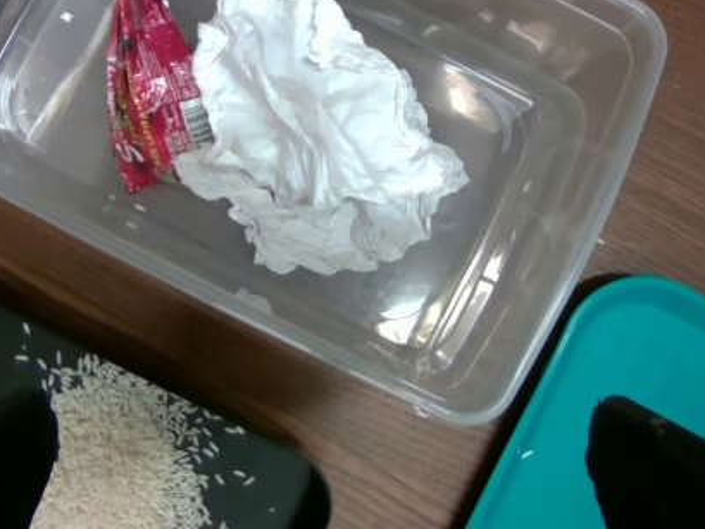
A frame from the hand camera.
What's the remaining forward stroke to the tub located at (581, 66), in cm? It's 23.1 centimetres.
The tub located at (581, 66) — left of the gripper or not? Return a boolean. False
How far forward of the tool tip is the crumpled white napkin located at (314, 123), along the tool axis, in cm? 21.3 centimetres.
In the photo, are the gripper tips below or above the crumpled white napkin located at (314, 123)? The gripper tips appear below the crumpled white napkin located at (314, 123) in the photo.
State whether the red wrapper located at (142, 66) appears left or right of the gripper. For the red wrapper located at (142, 66), it's left.
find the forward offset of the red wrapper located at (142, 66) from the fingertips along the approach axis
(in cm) Roughly 23.5 centimetres ahead of the tips.
